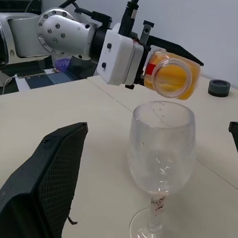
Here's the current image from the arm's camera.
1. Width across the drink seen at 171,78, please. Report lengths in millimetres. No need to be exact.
57
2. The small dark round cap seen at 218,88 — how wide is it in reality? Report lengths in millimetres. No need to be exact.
64
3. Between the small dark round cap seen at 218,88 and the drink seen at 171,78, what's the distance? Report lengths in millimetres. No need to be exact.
474
